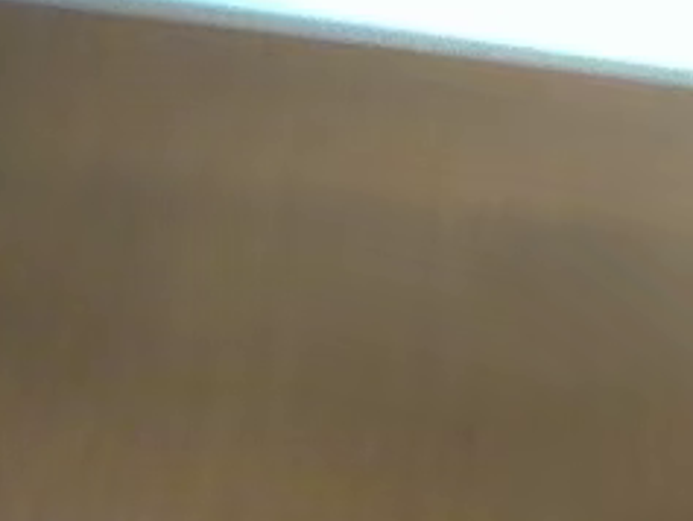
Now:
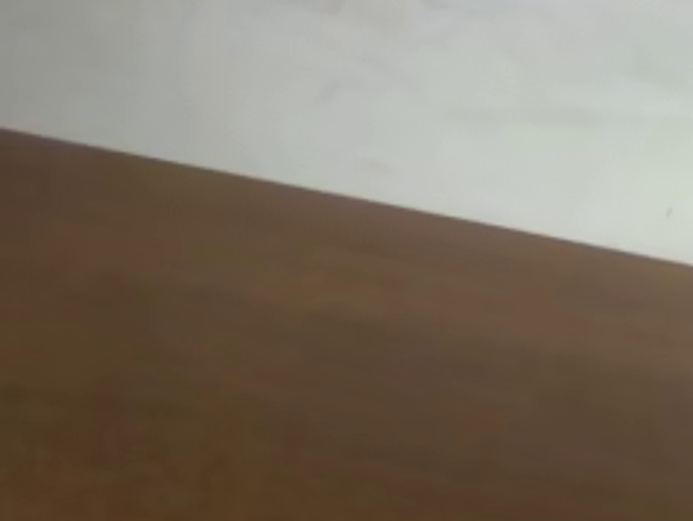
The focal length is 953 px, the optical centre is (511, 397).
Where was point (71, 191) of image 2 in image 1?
[45, 68]
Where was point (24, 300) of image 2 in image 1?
[24, 224]
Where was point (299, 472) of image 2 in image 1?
[270, 394]
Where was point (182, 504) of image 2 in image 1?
[178, 438]
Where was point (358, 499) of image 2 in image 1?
[318, 415]
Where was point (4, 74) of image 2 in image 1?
out of view
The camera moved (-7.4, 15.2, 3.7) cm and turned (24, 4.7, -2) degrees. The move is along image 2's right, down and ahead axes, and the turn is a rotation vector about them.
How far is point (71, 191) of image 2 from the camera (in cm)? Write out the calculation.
In image 1: (45, 68)
Lens distortion: small
Without the rotation = (45, 68) rotated by (-24, -4.7, 2) degrees = (-22, 458)
Parallax in y = 458 - 191 = 267 px
Pixels from centre = 458 - 397 = 61 px
Depth = (focal length · move down - pixels from centre · move ahead) / parallax = (953 · 15.2 - 61 · 3.7) / 267 = (14485.6 - 225.7) / 267 = 14259.9 / 267 = 53.4 cm
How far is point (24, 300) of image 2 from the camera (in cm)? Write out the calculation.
In image 1: (24, 224)
Lens distortion: small
Without the rotation = (24, 224) rotated by (-24, -4.7, 2) degrees = (-85, 611)
Parallax in y = 611 - 300 = 311 px
Pixels from centre = 611 - 397 = 214 px
Depth = (focal length · move down - pixels from centre · move ahead) / parallax = (953 · 15.2 - 214 · 3.7) / 311 = (14485.6 - 791.8) / 311 = 13693.8 / 311 = 44.0 cm
